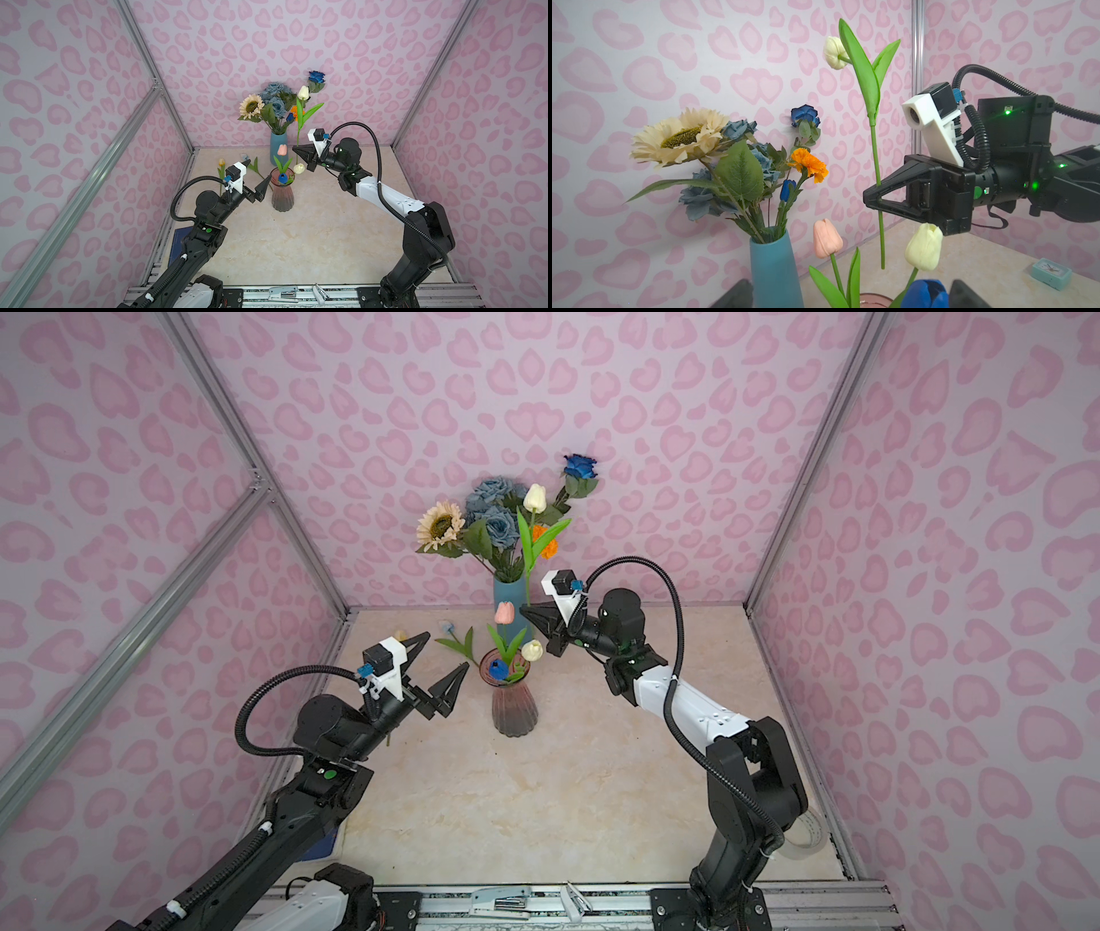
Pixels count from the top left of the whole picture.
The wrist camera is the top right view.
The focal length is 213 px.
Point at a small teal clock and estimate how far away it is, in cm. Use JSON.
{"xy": [1052, 274], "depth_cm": 52.3}
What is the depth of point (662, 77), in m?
0.403
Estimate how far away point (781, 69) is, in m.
0.539
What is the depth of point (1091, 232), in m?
0.569
